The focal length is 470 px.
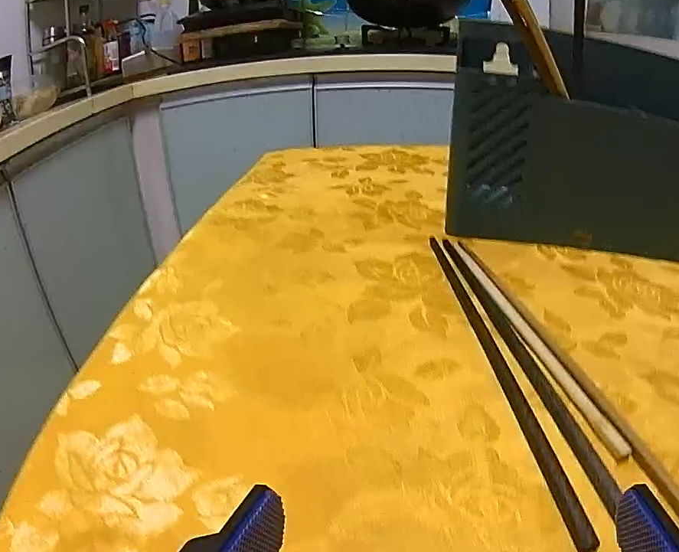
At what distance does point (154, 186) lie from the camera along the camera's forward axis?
110.8cm

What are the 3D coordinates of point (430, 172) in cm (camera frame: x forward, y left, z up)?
(49.2, -9.3, 11.2)

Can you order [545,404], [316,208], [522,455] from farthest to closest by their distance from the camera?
[316,208] → [545,404] → [522,455]

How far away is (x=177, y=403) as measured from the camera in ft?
0.697

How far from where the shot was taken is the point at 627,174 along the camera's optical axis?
0.287m

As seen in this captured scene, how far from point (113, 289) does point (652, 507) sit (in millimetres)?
1085

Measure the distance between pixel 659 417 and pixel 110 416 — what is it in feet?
0.869

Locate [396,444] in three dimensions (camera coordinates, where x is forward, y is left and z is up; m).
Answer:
(0.180, -0.022, -0.067)

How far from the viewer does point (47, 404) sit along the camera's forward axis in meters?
0.707

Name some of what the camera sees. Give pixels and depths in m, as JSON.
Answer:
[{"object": "yellow flowered tablecloth", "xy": [295, 358], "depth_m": 0.234}, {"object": "dark green utensil holder", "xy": [601, 182], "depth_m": 0.296}]

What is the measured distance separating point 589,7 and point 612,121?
133.7 centimetres

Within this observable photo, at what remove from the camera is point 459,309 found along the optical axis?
26.1 centimetres

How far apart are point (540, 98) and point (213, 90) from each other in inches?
34.46

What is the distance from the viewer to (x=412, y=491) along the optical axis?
0.522 ft

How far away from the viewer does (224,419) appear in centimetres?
20.1

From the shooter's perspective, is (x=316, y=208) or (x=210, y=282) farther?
(x=316, y=208)

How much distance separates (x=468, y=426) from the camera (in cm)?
18.5

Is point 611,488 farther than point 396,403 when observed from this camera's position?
No
